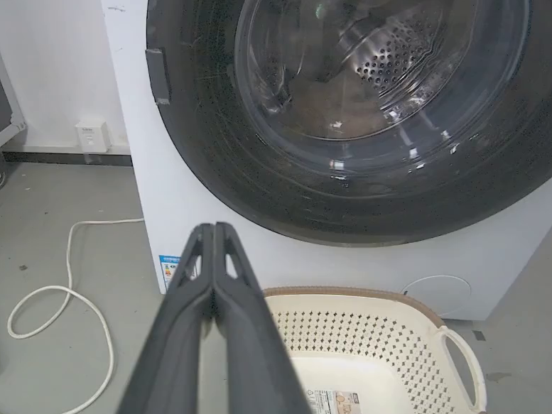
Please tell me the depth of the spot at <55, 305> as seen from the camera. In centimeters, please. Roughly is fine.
67 centimetres.
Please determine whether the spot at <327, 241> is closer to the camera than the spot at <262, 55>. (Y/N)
N.
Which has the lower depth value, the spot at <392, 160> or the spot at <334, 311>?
The spot at <392, 160>.
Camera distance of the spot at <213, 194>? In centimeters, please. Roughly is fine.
49 centimetres.
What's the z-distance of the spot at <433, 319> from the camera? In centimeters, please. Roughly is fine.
53 centimetres.
